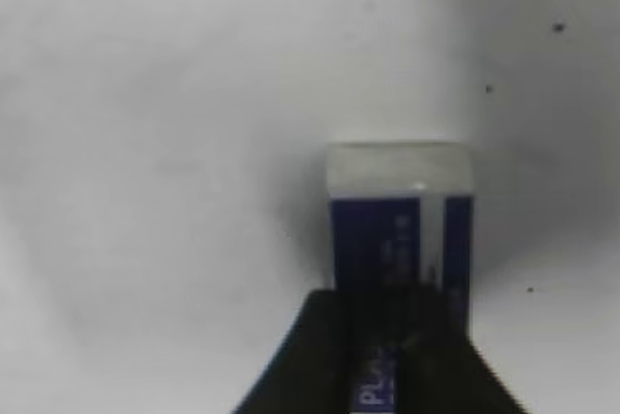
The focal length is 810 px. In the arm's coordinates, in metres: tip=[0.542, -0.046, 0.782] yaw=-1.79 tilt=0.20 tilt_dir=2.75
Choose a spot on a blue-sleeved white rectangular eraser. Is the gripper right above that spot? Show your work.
Blue-sleeved white rectangular eraser: pixel (400, 231)
Going straight down, the gripper lands at: (375, 352)
Gap right in the picture ≈ 0.003 m
Gap up in the picture ≈ 0.021 m
Picture right, in the arm's axes = (cos(yaw), sin(yaw)) = (cos(-1.79), sin(-1.79)) = (-0.217, -0.976)
Picture up, in the arm's axes = (-sin(yaw), cos(yaw)) = (0.976, -0.217)
Move = gap right × picture right + gap up × picture up = 0.003 × (-0.217, -0.976) + 0.021 × (0.976, -0.217) = (0.020, -0.007) m
Target = tip + move = (0.542, -0.046) + (0.020, -0.007) = (0.562, -0.053) m
Distance to move = √(0.020² + (-0.007)²) = 0.021 m
Lined up (within 0.02 m)? 0.021 ≥ 0.02, so no
